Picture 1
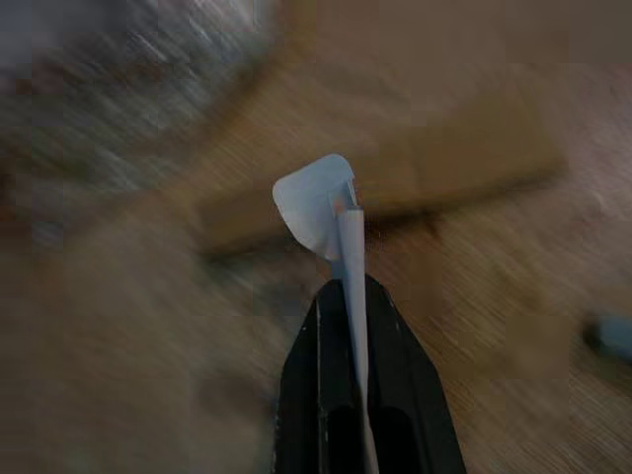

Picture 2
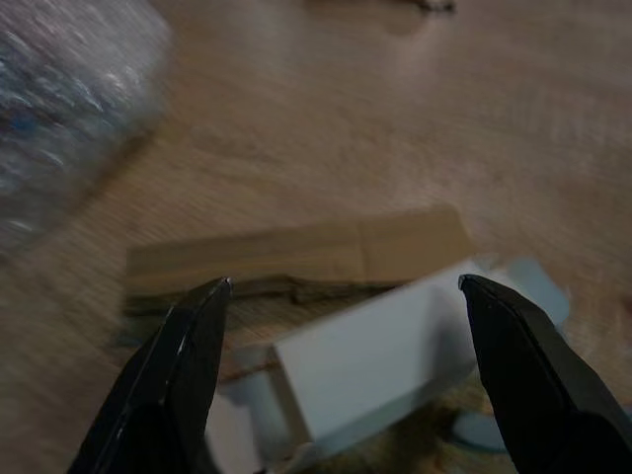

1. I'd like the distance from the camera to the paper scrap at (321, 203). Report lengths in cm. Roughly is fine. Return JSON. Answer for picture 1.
{"result_cm": 14}
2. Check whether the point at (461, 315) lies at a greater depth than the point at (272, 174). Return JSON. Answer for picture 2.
{"result": false}
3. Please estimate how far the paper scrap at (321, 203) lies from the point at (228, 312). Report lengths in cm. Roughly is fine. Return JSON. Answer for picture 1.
{"result_cm": 6}
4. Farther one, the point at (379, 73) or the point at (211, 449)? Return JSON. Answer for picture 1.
{"result": "point at (379, 73)"}
